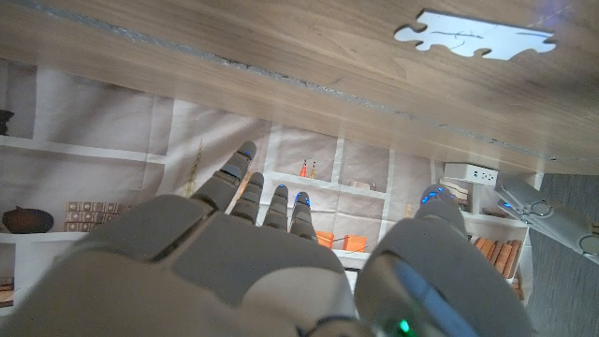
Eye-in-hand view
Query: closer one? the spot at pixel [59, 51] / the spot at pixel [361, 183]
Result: The spot at pixel [59, 51]
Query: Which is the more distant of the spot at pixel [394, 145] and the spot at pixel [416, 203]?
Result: The spot at pixel [416, 203]
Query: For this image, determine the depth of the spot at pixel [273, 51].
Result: 19.1 cm
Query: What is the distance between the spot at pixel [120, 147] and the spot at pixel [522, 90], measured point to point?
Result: 62.3 cm
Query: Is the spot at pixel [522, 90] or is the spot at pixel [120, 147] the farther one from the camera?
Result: The spot at pixel [120, 147]
